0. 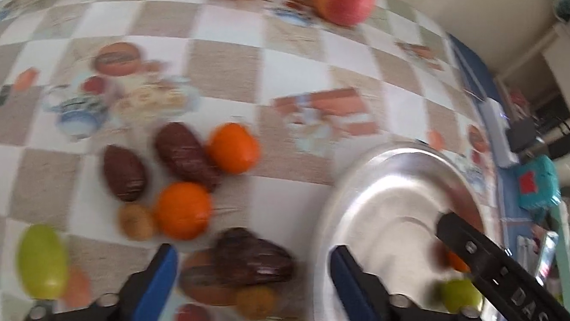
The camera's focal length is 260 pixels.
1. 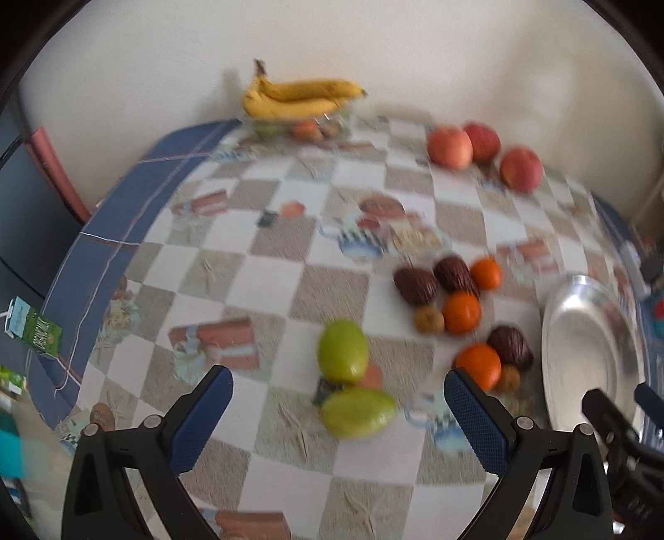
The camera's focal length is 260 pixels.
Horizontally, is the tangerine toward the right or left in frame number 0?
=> Left
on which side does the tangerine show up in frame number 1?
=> Right
